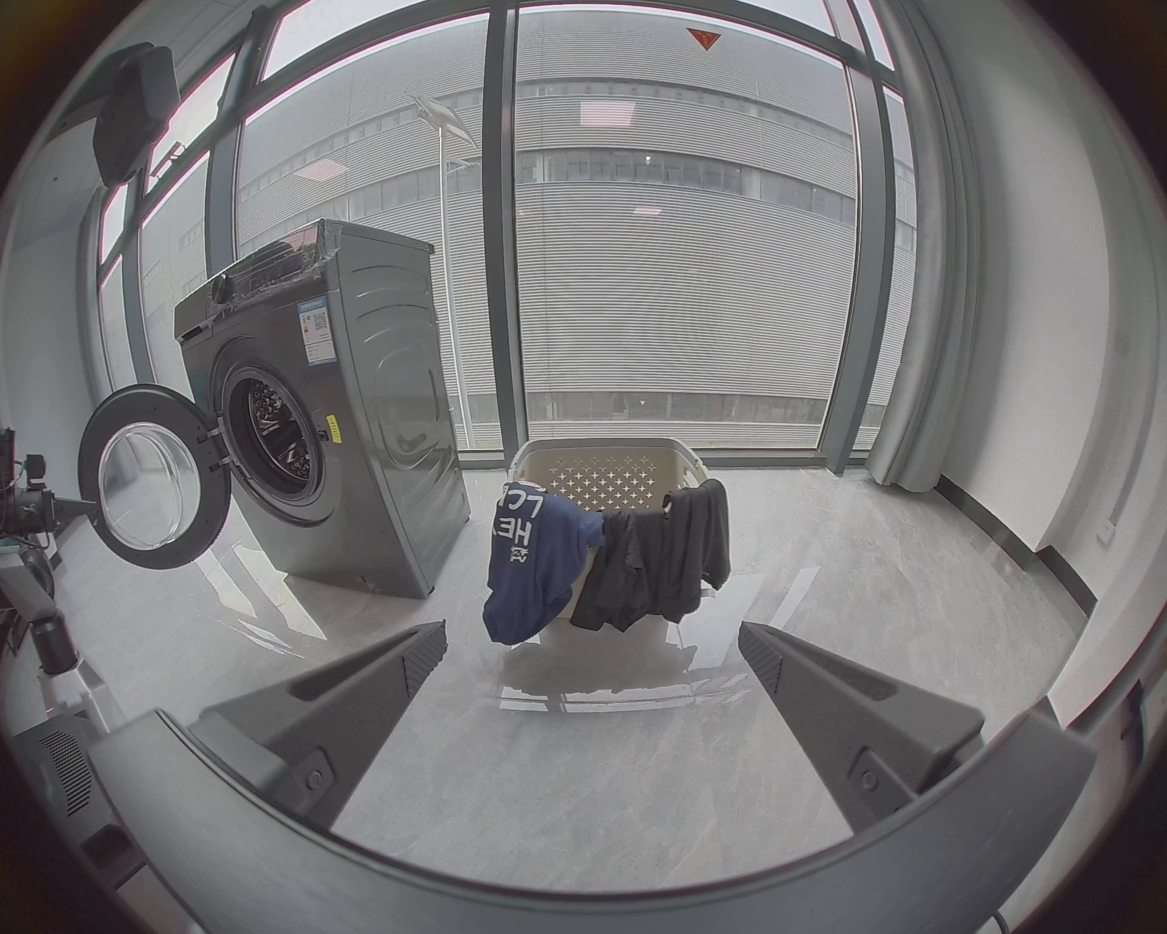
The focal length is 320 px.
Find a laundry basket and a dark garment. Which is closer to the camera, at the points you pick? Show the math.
Laundry basket: pixel (597, 475), depth: about 78.1 cm
Dark garment: pixel (654, 559), depth: about 55.2 cm
Depths: 55.2 < 78.1
Closer: dark garment
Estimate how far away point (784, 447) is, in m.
1.402
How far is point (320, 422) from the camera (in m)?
0.487
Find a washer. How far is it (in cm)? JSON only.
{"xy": [310, 345], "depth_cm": 41.0}
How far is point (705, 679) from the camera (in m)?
0.549
